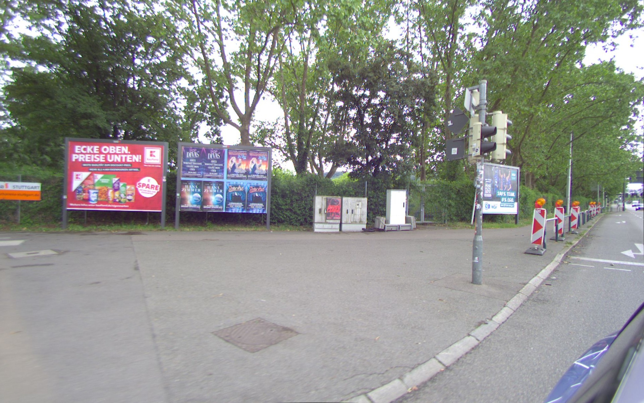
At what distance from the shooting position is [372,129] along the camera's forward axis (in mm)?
16437

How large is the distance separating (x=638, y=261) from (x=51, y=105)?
1251 inches

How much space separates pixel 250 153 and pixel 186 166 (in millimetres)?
2645

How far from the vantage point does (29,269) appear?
6.23 m

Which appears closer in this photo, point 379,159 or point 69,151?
point 69,151

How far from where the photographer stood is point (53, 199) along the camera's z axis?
45.3 feet

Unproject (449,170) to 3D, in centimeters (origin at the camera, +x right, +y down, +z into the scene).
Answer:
(830, -163, 2096)

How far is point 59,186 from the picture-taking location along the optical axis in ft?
46.8

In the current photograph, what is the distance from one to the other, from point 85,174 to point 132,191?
6.16 feet

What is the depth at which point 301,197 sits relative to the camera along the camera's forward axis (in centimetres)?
1580

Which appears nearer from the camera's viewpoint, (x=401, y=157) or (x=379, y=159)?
(x=401, y=157)

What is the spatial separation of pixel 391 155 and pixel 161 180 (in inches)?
399

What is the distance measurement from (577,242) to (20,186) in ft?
71.7

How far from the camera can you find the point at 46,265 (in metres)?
6.46

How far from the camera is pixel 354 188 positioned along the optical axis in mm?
16618

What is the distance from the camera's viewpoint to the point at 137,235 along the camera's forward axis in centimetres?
1152

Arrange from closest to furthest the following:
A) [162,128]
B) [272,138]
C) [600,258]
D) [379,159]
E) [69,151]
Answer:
[600,258] → [69,151] → [379,159] → [162,128] → [272,138]

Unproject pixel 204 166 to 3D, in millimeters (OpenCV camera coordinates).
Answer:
(-4679, -1258, 13802)

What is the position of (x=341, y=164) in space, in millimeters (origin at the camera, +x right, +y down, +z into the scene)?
(1250, -1652, 17421)

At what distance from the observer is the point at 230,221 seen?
1531 cm

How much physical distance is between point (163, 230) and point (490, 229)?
1447cm

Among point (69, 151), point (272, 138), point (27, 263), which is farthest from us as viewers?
point (272, 138)

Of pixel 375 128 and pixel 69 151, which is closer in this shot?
pixel 69 151
